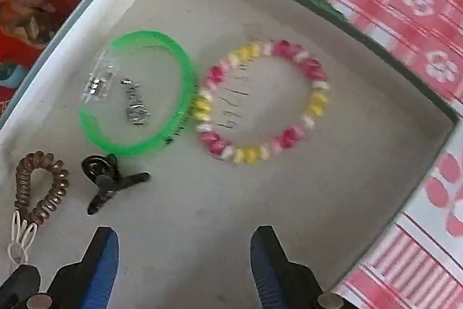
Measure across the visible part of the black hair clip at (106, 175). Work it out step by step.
Physical size ≈ 2.4 cm
Edge pixels: (94, 155), (117, 191)
Apparent size = √((117 − 94)² + (191 − 155)²) = 43 px
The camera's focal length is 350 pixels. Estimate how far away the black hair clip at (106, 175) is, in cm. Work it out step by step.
Distance = focal length × physical size ÷ apparent size = 350 × 2.4 ÷ 43 = 19.5 cm
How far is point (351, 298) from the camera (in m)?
0.150
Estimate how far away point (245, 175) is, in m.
0.176
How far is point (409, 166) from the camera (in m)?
0.144
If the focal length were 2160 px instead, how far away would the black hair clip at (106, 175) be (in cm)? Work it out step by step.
Distance = focal length × physical size ÷ apparent size = 2160 × 2.4 ÷ 43 = 120.6 cm
